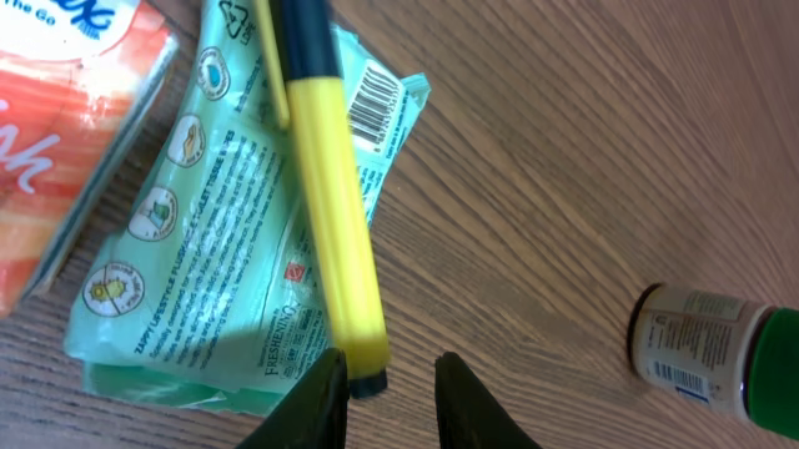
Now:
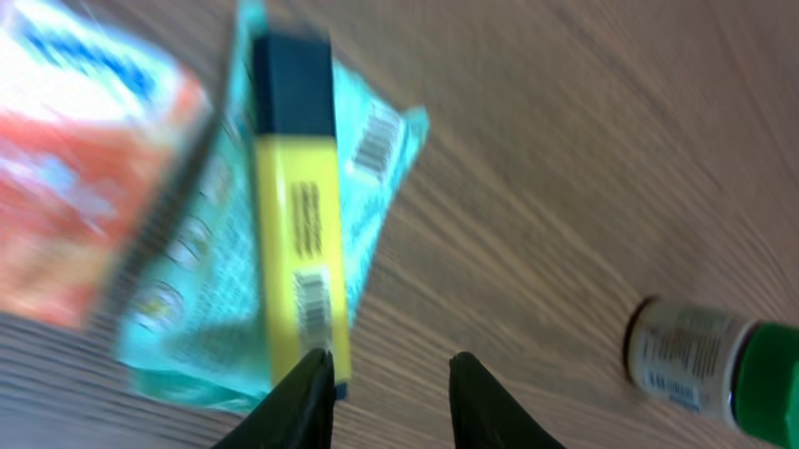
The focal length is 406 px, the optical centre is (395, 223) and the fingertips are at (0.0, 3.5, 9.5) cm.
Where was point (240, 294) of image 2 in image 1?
[218, 278]
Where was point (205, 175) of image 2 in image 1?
[175, 138]
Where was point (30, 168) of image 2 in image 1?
out of view
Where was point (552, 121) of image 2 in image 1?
[557, 94]
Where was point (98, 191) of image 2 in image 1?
[37, 149]
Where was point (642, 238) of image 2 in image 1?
[646, 223]
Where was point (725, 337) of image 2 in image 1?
[737, 324]
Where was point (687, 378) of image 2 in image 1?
[695, 368]
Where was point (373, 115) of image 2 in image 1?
[369, 79]
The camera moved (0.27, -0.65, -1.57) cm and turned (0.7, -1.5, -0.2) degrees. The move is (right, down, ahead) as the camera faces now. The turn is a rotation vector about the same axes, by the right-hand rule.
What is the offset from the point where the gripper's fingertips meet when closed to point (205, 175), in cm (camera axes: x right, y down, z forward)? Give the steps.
Match in image 1: (175, 138)
Lens distortion: small
Without the rotation = (175, 138) rotated by (-0.7, 1.5, 0.2) degrees = (189, 144)
Parallax in y = 144 - 175 = -31 px
Pixels from centre = 144 - 223 = -79 px
Depth = (focal length × move down - pixels from centre × move ahead) / parallax = (406 × (-0.65) - (-79) × (-1.57)) / (-31) = (-263.9 - 124.03) / (-31) = -387.93 / (-31) = 12.5 cm
Right of the camera = (x - centre x) × depth / focal length = (205 - 395) × 12.5 / 406 = -5.8 cm
Down from the camera = (y - centre y) × depth / focal length = (175 - 223) × 12.5 / 406 = -1.5 cm
From the fingertips = (right, down, depth) - fingertips = (-5.8, -1.5, 12.5) - (0.0, 3.5, 9.5) = (-5.8, -5.0, 3.0) cm
Would the fingertips close on that exact spot? no
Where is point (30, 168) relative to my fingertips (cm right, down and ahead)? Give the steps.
Match in image 1: out of view, so can't triangulate
Estimated depth ≈ 9.6 cm
Right of the camera = (x - centre x) × depth / focal length = (30 - 395) × 9.6 / 406 = -8.6 cm
Down from the camera = (y - centre y) × depth / focal length = (168 - 223) × 9.6 / 406 = -1.3 cm
From the fingertips = (right, down, depth) - fingertips = (-8.6, -1.3, 9.6) - (0.0, 3.5, 9.5) = (-8.6, -4.8, 0.1) cm
Would the fingertips close on that exact spot? no
